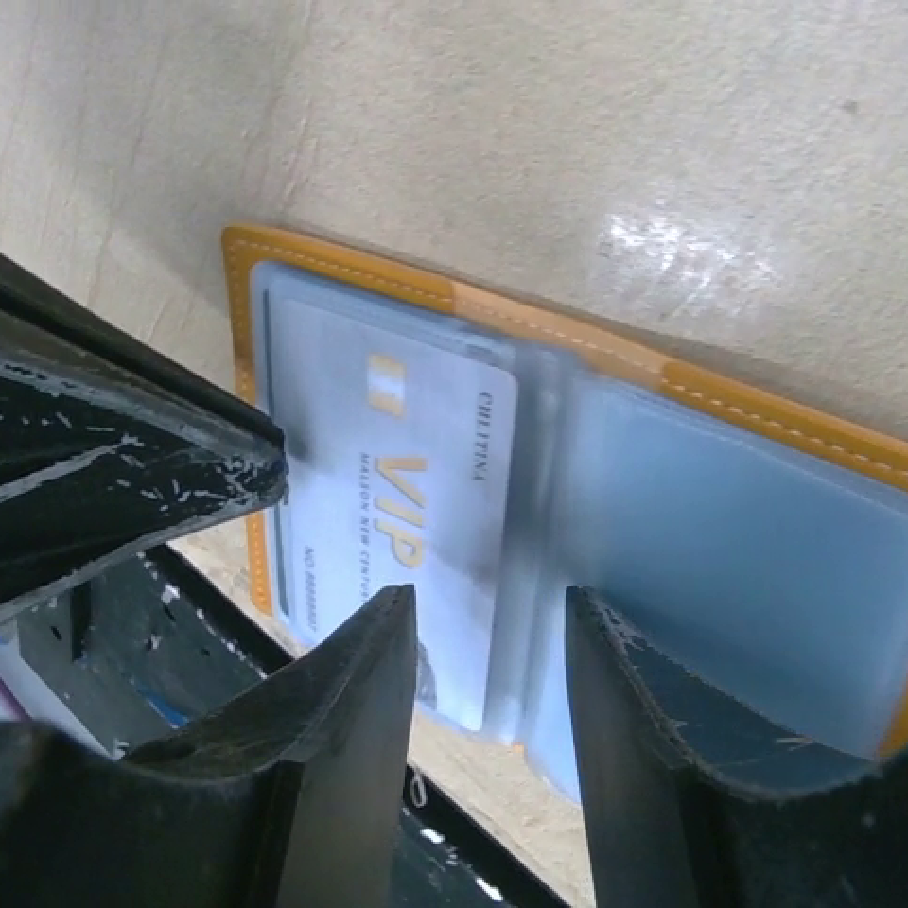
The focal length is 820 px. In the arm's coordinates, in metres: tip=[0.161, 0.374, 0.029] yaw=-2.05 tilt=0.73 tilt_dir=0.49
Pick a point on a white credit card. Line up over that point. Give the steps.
White credit card: at (390, 407)
Spot straight below the gripper: (524, 583)
Gap right in the picture ≈ -0.028 m
Gap up in the picture ≈ 0.032 m
Picture right, in the arm's axes = (cos(yaw), sin(yaw)) = (cos(-2.05), sin(-2.05)) = (-0.461, -0.887)
Picture up, in the arm's axes = (-sin(yaw), cos(yaw)) = (0.887, -0.461)
Move = gap right × picture right + gap up × picture up = -0.028 × (-0.461, -0.887) + 0.032 × (0.887, -0.461) = (0.041, 0.010) m
Target = tip + move = (0.161, 0.374) + (0.041, 0.010) = (0.202, 0.384) m
Length of the move = √(0.041² + 0.010²) = 0.042 m
Lined up to begin with (within 0.02 m)? 0.042 ≥ 0.02, so no
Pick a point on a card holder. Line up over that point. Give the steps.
Card holder: at (831, 566)
Spot straight below the gripper: (524, 583)
Gap right in the picture ≈ 0.053 m
Gap up in the picture ≈ 0.023 m
Picture right, in the arm's axes = (cos(yaw), sin(yaw)) = (cos(-2.05), sin(-2.05)) = (-0.461, -0.887)
Picture up, in the arm's axes = (-sin(yaw), cos(yaw)) = (0.887, -0.461)
Move = gap right × picture right + gap up × picture up = 0.053 × (-0.461, -0.887) + 0.023 × (0.887, -0.461) = (-0.004, -0.058) m
Target = tip + move = (0.161, 0.374) + (-0.004, -0.058) = (0.157, 0.316) m
Length of the move = √((-0.004)² + (-0.058)²) = 0.058 m
Lined up to begin with (within 0.02 m)? 0.058 ≥ 0.02, so no
